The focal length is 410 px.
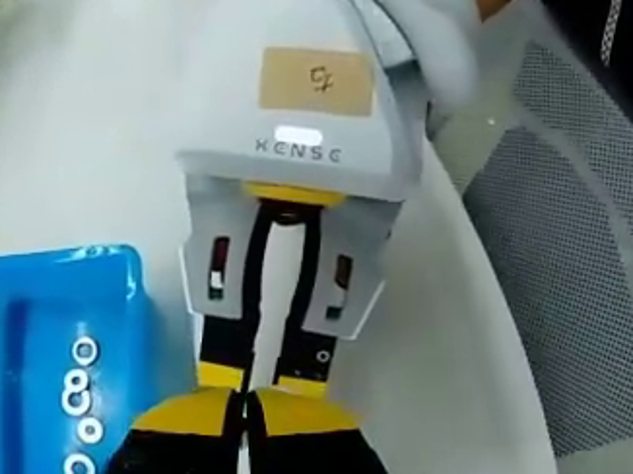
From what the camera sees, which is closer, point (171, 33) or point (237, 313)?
point (237, 313)

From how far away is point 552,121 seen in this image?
29.8 centimetres

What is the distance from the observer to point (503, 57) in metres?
0.319

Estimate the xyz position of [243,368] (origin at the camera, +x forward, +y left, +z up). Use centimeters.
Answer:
(16.9, 3.0, -5.7)

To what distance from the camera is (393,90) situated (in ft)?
0.326

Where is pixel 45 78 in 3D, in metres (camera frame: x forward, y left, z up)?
(0.360, 0.298, 0.176)

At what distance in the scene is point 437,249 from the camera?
0.307 m

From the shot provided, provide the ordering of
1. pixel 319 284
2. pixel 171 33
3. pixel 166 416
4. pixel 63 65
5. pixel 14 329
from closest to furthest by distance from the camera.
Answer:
pixel 166 416, pixel 319 284, pixel 14 329, pixel 63 65, pixel 171 33

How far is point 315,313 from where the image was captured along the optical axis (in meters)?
0.168

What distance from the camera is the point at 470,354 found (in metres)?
0.265

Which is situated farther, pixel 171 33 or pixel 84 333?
pixel 171 33

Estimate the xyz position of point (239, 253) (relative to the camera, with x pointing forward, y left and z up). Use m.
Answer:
(0.163, 0.031, -0.007)

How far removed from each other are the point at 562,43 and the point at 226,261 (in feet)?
1.026

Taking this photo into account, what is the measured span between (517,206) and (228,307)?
0.288 m

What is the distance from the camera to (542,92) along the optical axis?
0.301m

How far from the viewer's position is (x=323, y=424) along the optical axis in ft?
0.291

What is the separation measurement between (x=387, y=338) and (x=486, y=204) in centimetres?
19.7

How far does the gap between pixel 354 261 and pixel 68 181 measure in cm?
26.1

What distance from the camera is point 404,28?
0.086m

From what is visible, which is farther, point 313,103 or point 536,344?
point 536,344

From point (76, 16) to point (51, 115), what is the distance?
0.223 metres

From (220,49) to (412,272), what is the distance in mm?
236

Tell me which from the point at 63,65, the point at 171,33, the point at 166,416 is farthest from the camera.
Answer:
the point at 171,33
